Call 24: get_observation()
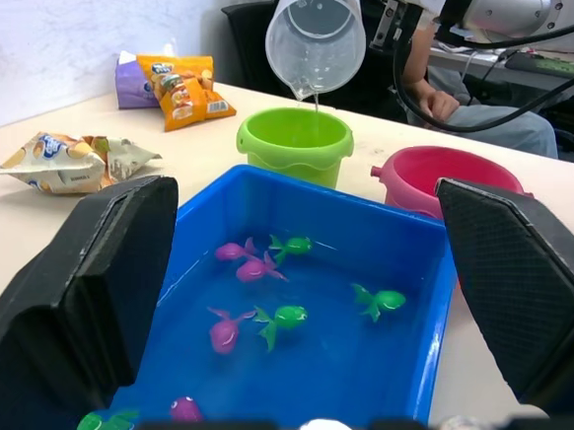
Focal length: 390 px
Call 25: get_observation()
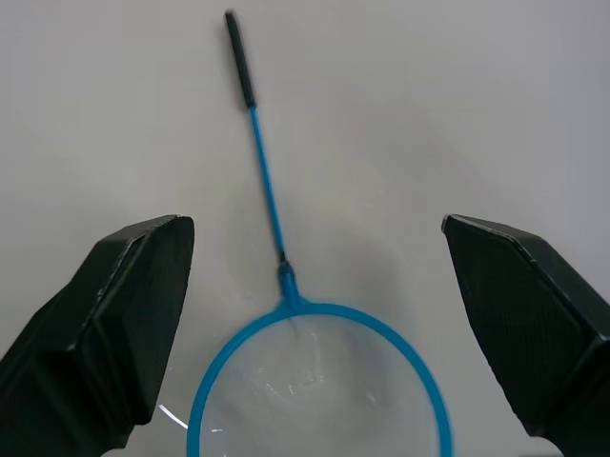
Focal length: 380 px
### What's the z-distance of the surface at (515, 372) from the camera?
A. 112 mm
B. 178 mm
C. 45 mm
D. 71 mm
D

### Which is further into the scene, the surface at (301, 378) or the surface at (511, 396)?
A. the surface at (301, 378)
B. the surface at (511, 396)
A

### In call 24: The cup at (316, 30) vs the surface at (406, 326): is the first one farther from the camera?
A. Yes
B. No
A

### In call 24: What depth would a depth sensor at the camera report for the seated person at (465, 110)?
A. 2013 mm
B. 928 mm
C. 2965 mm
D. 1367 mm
B

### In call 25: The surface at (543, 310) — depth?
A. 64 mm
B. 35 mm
A

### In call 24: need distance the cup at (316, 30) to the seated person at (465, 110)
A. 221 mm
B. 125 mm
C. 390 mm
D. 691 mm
D

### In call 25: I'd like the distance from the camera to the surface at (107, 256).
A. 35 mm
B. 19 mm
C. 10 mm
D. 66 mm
D

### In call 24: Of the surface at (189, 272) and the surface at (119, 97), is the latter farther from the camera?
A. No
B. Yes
B

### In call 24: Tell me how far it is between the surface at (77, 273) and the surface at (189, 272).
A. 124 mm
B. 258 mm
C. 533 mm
B

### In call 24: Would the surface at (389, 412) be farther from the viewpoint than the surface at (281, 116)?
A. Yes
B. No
B

